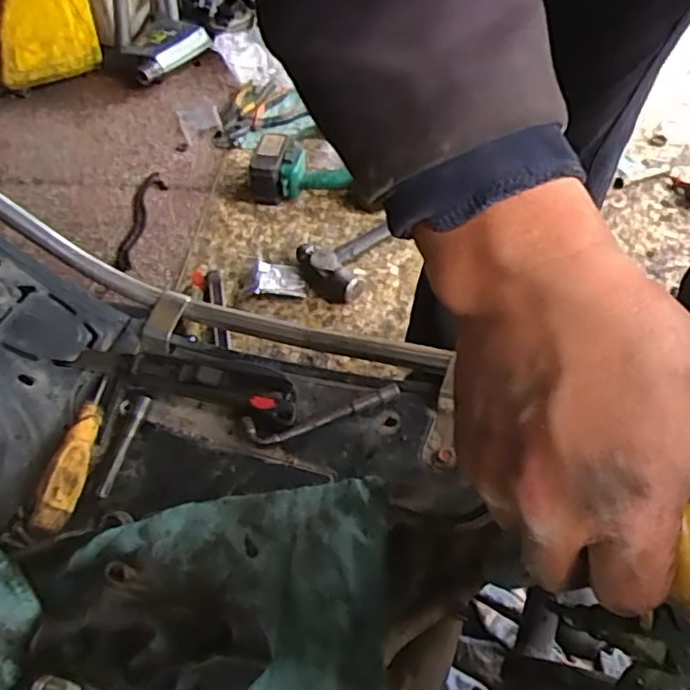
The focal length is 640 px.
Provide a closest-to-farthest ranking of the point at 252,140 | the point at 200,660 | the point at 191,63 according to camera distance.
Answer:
the point at 200,660, the point at 252,140, the point at 191,63

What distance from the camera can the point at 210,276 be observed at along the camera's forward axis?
3.352 ft

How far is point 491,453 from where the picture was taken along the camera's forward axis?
0.701 feet

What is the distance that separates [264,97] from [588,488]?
1.351 meters

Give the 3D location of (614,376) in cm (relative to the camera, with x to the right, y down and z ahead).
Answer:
(7.9, 0.9, 18.9)

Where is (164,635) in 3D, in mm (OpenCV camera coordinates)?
(-100, 161, 357)

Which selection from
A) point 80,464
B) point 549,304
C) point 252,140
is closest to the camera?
point 549,304

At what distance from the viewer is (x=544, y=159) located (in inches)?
7.86

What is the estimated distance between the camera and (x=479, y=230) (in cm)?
20.7

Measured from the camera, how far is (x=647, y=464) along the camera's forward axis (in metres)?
0.183

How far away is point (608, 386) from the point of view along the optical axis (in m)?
0.189

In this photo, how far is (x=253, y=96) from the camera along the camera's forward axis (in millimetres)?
1380

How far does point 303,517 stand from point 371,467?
5.6 centimetres

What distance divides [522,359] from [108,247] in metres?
1.012

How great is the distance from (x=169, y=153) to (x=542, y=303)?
1.213 meters

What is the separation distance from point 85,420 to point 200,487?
3.88 inches

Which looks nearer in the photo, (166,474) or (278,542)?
(278,542)

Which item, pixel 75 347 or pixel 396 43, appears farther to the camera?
pixel 75 347

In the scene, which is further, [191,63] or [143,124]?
[191,63]

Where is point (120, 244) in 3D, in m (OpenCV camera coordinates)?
(-0.380, -0.170, 1.094)

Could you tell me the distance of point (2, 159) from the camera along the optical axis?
1.276 meters

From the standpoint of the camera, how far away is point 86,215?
3.800 feet

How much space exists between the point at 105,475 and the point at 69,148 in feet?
3.504
